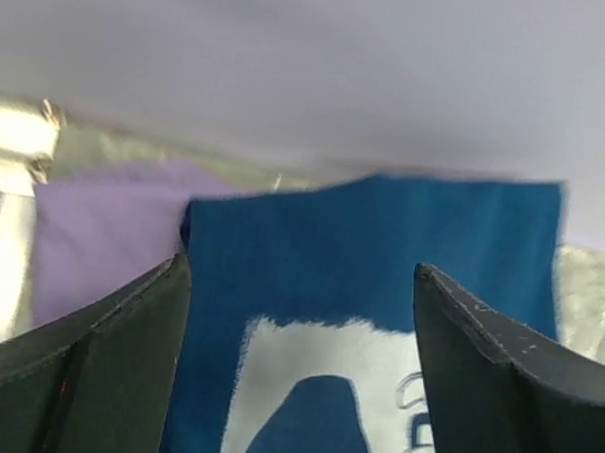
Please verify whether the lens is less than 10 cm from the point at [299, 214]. No.
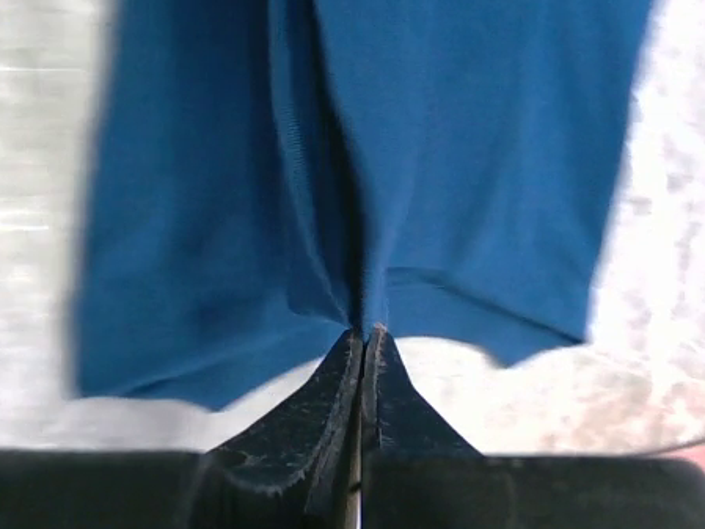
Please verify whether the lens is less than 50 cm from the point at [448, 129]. Yes.
